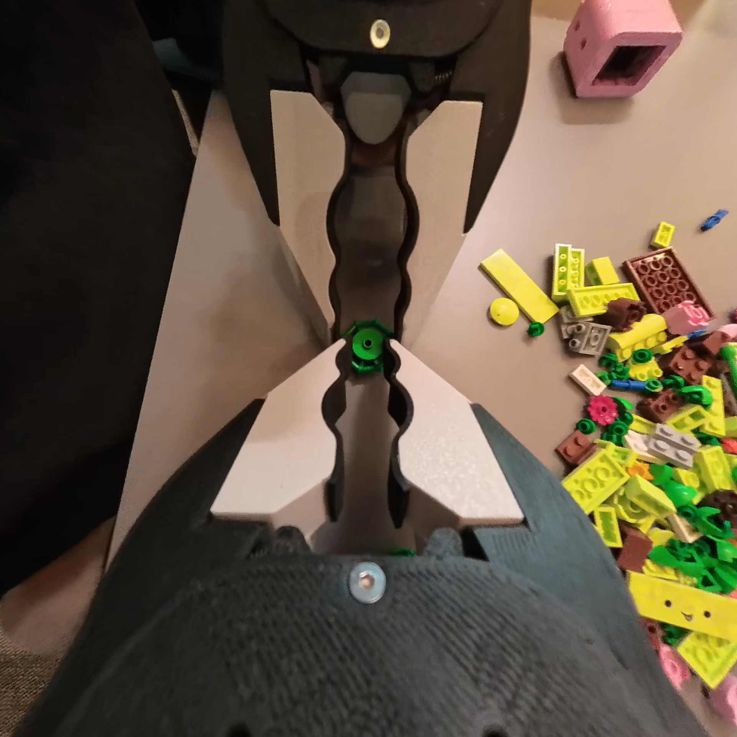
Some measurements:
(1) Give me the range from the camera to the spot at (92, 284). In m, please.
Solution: about 0.154 meters
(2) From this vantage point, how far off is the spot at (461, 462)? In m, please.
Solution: about 0.075 meters
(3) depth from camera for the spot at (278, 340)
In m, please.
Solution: about 0.162 meters
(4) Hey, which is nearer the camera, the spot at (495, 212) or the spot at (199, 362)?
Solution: the spot at (199, 362)
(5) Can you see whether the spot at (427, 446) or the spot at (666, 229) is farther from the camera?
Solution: the spot at (666, 229)
